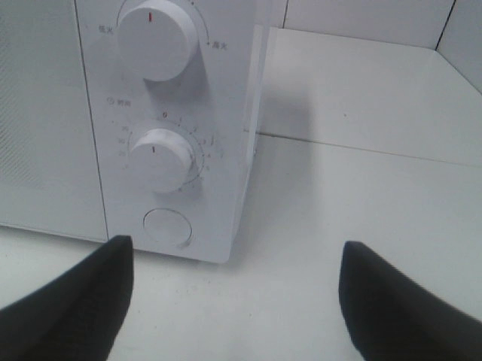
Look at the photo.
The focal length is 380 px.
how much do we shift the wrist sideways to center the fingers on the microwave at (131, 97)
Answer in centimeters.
Left by 6.1 cm.
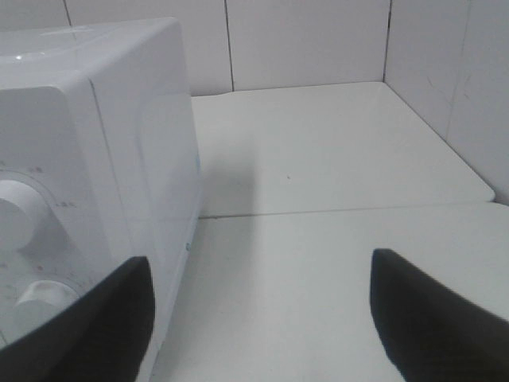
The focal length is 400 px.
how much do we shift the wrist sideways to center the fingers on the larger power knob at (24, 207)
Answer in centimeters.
Left by 11.1 cm.
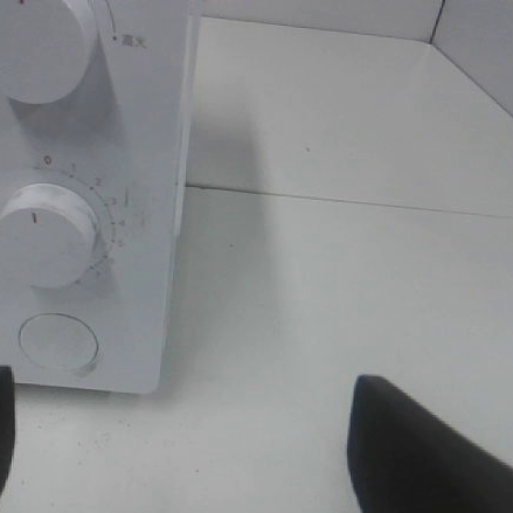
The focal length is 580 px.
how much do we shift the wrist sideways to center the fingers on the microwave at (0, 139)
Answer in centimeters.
Left by 6.5 cm.
